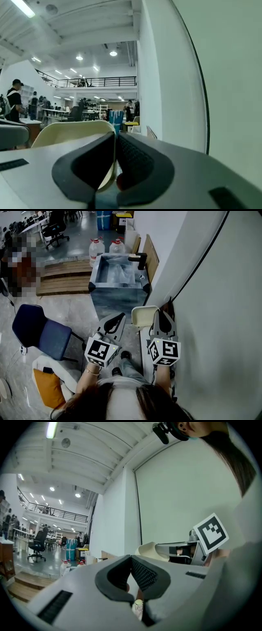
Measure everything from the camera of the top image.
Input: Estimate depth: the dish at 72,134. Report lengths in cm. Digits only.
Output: 14.5
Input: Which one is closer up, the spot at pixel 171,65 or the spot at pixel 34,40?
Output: spot at pixel 171,65
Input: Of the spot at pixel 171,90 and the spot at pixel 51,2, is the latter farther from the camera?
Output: yes
